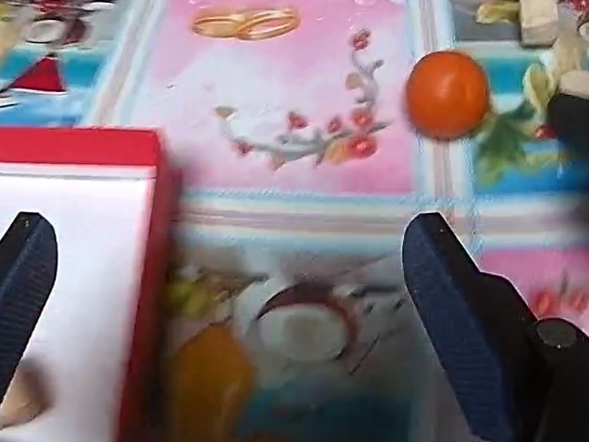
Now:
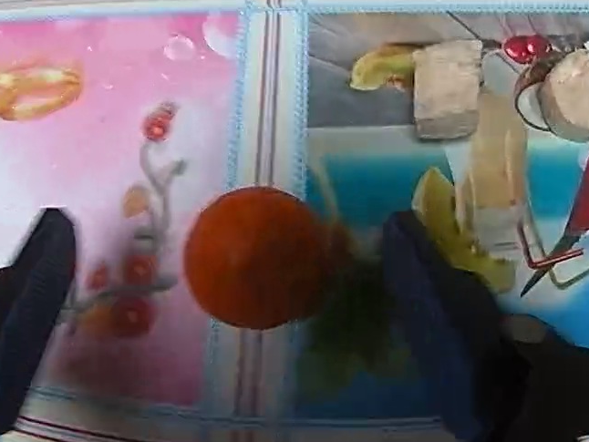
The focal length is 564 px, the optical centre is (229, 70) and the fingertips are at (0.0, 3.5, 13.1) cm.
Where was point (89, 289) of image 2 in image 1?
[330, 132]
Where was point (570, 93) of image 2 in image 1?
out of view
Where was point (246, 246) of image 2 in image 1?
[449, 76]
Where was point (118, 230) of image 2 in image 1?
[344, 98]
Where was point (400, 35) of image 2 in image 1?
out of view
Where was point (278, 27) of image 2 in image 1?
out of view
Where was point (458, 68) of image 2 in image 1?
out of view
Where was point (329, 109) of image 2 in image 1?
[466, 32]
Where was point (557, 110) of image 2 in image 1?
out of view
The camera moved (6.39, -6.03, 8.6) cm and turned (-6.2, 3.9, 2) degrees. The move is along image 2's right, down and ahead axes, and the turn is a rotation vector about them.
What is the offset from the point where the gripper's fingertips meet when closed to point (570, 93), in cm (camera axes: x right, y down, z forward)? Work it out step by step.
Match in image 1: out of view, so can't triangulate
Depth by eye ≈ 14.3 cm
Right of the camera ≈ 10.0 cm
Down from the camera ≈ 0.7 cm
From the fingertips = (right, down, depth) - fingertips = (10.0, 0.7, 14.3) - (0.0, 3.5, 13.1) = (10.0, -2.8, 1.2) cm
Between the fingers? no
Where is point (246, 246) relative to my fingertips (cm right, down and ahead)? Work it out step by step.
Match in image 1: (449, 76)
Lens distortion: significant, but it mostly cancels in the depth
Without the rotation = (449, 76) rotated by (6.2, -3.9, -2) degrees = (406, 8)
Shift in y = 8 - 246 = -238 px
Pixels from centre = 8 - 70 = -62 px
Depth = (focal length · move down - pixels from centre · move ahead) / shift = (564 · (-6.03) - (-62) · 8.6) / (-238) = (-3400.92 - (-533.2)) / (-238) = -2867.72 / (-238) = 12.0 cm
Right of the camera = (x - centre x) · depth / focal length = (246 - 229) · 12.0 / 564 = 0.4 cm
Down from the camera = (y - centre y) · depth / focal length = (246 - 70) · 12.0 / 564 = 3.7 cm
From the fingertips = (right, down, depth) - fingertips = (0.4, 3.7, 12.0) - (0.0, 3.5, 13.1) = (0.4, 0.2, -1.1) cm
Between the fingers? yes
